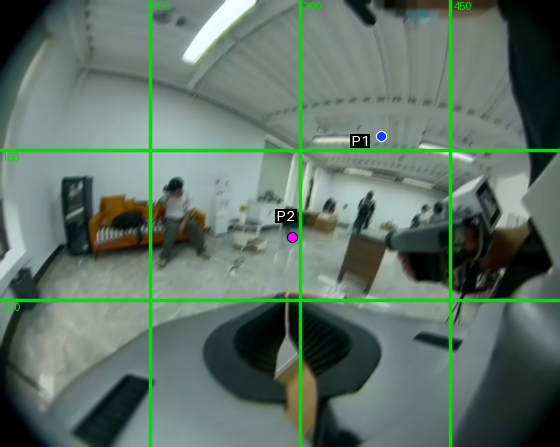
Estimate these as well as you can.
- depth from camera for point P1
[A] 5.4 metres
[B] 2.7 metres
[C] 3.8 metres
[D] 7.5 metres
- B
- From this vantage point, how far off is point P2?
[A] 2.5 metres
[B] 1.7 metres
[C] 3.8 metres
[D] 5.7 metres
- C
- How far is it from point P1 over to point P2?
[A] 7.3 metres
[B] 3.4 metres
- B
